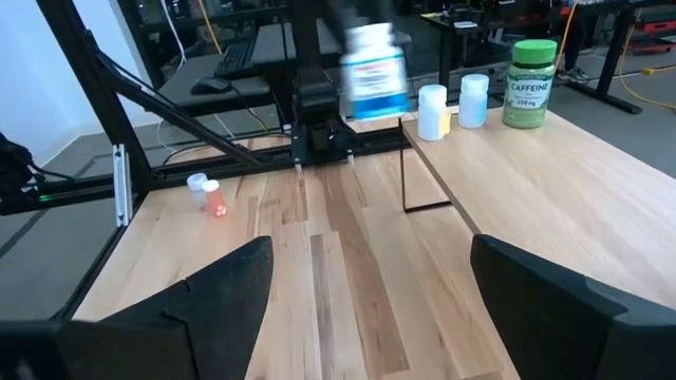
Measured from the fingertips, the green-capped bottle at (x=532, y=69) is 37.0 centimeters away.
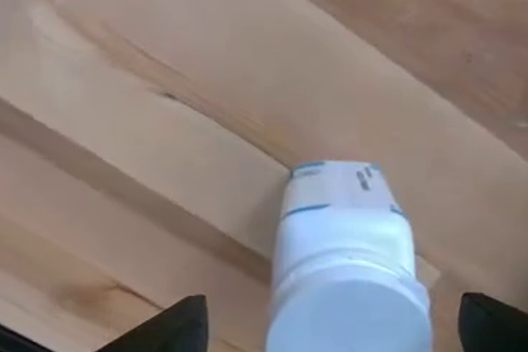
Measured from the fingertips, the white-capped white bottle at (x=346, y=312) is 0.7 centimeters away.
